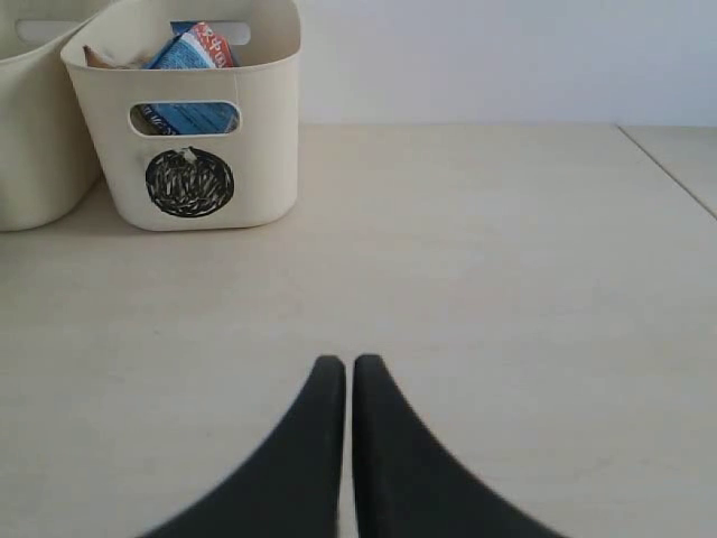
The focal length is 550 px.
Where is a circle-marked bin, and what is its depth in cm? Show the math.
Pixel: (238, 176)
Edge pixels: (84, 115), (297, 115)
Size in the image = 297 − 84 = 213 px
Actual size ≈ 15.7 cm
Depth = focal length × actual size ÷ size in the image = 550 × 15.7 ÷ 213 = 40.5 cm
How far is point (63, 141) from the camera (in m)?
0.46
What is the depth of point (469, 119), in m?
0.66
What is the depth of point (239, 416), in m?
0.32
